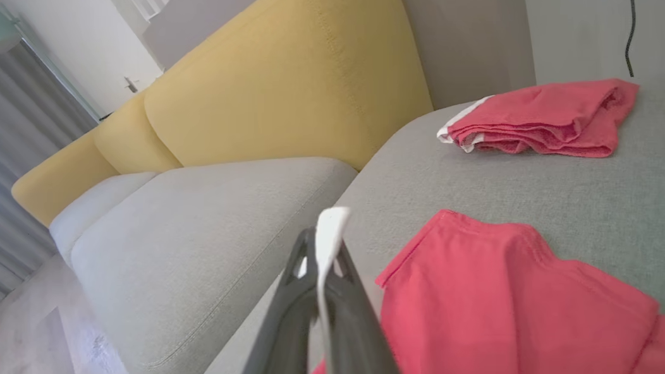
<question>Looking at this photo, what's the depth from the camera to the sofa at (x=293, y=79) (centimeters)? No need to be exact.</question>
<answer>Maybe 67 cm.</answer>
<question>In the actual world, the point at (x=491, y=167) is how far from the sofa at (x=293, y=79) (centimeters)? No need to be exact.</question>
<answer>46 cm or so.</answer>
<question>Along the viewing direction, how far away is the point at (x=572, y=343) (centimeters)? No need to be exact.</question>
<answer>That's 17 cm.</answer>
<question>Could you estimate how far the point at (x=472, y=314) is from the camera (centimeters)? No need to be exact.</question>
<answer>The camera is 21 cm from the point at (x=472, y=314).</answer>
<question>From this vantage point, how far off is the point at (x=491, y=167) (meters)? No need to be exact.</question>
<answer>I'd say 0.36 m.</answer>
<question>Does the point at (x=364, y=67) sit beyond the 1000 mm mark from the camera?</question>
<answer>No.</answer>
